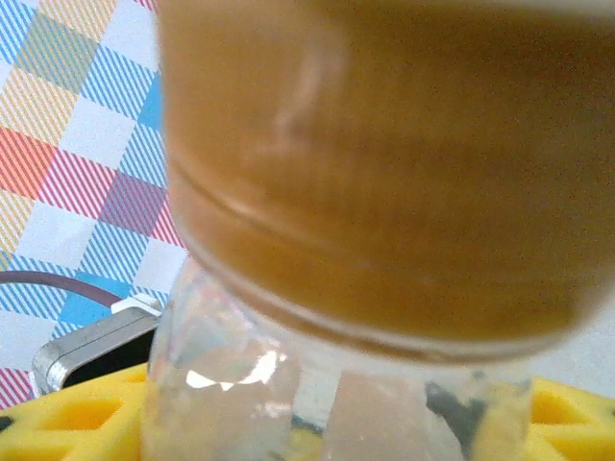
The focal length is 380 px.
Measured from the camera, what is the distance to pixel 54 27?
549 mm

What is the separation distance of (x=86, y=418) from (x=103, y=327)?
7.3 cm

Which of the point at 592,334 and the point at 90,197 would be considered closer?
the point at 592,334

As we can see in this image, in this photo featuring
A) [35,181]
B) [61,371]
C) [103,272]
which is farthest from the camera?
[103,272]

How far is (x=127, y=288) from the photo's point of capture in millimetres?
640

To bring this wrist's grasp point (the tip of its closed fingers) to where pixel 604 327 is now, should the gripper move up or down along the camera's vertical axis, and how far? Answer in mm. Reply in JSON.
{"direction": "down", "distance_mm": 36}

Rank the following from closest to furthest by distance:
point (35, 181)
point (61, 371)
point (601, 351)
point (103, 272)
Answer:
point (61, 371) < point (601, 351) < point (35, 181) < point (103, 272)

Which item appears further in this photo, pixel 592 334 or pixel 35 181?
pixel 35 181

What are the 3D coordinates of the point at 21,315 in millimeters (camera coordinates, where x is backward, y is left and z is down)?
(-572, 431, 128)

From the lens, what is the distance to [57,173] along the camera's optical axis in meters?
0.573

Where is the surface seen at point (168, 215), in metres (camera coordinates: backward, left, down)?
(-0.658, 0.234, -0.028)

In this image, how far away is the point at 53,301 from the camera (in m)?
0.591

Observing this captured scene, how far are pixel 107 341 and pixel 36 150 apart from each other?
56.4cm

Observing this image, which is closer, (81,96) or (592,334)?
(592,334)

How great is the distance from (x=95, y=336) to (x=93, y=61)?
59.2cm

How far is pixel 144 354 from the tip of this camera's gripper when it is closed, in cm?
7.5

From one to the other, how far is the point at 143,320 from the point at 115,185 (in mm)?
542

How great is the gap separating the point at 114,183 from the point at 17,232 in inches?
6.04

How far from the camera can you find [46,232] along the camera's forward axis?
1.890 feet

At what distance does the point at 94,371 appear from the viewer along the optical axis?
0.122m

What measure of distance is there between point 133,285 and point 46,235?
151 millimetres

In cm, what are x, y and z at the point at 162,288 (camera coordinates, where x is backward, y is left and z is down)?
(-66.8, 24.9, 10.1)

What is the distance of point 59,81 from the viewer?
1.836 feet

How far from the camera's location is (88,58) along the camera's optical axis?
57.3cm

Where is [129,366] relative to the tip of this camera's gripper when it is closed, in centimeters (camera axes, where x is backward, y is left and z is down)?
(-4.0, 6.3, 1.3)

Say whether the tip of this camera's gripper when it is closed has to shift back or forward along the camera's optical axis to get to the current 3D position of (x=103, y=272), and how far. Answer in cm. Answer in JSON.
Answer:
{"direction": "forward", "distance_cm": 52.8}

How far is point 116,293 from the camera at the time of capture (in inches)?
24.96
